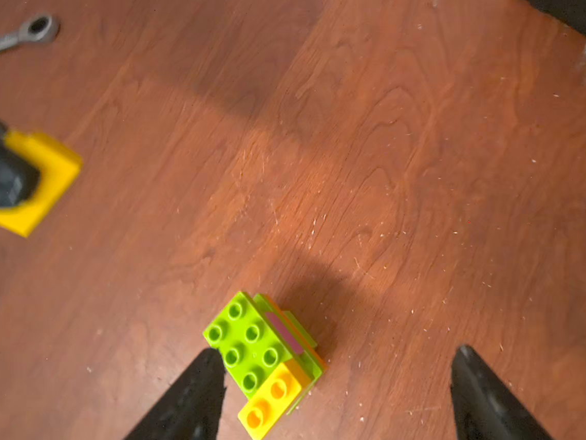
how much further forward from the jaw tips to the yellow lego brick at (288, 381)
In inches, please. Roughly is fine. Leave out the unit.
2
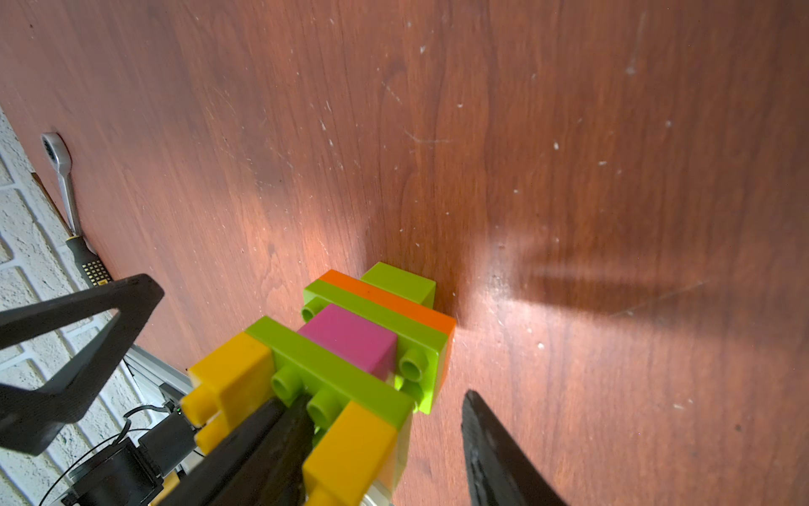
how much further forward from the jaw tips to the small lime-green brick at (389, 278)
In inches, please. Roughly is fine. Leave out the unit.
2
